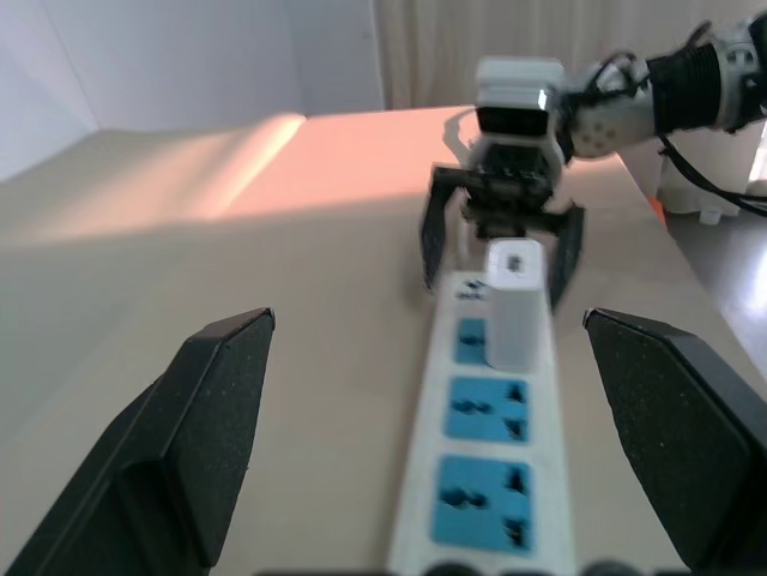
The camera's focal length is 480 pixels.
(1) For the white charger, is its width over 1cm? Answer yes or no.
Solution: Yes.
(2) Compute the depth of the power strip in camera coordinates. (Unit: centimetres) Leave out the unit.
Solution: 18.5
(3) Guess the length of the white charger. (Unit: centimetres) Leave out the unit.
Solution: 6.5
